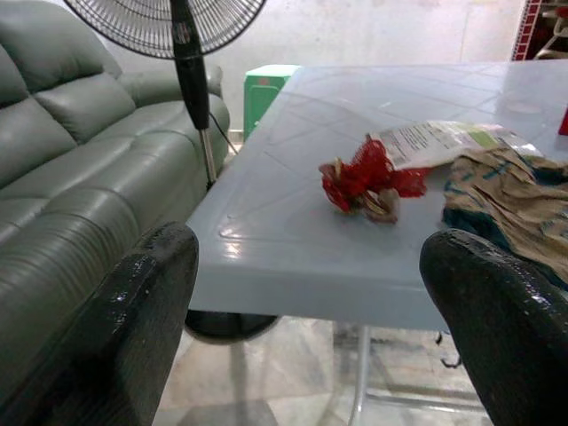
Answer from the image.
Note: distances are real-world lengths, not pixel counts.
The Euclidean distance from pixel column 540, row 282 to pixel column 406, row 391 measures 96.8 cm.
From where the picture was taken, pixel column 104, row 236 is about 91.4 cm away.
Along the camera's viewing axis, pixel column 263, row 382 is 93.8 cm out.
From the viewpoint of this photo, pixel column 383, row 245 is 26.3 cm away.
By my estimate, pixel column 540, row 282 is 6.9 cm from the camera.
The front-to-back separation from pixel column 519, row 286 back to pixel column 248, row 407 is 81.9 cm.
From the viewpoint of this photo, pixel column 406, row 391 is 89.6 cm away.
